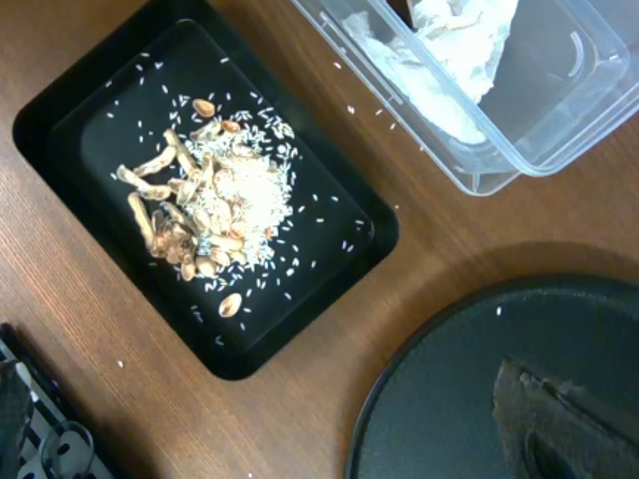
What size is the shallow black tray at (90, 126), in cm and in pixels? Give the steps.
Physical size ≈ 27.7 cm
Edges: (93, 50), (320, 313)
Size in the image = √((320 - 93)² + (313 - 50)²) = 347 px
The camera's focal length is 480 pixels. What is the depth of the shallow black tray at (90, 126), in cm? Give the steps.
Distance from the camera = focal length × physical size / size in the image = 480 × 27.7 / 347 = 38.3 cm
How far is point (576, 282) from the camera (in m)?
0.406
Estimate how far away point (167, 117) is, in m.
0.408
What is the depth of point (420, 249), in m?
0.410
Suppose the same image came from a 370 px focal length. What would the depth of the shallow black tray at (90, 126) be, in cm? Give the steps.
Distance from the camera = focal length × physical size / size in the image = 370 × 27.7 / 347 = 29.5 cm
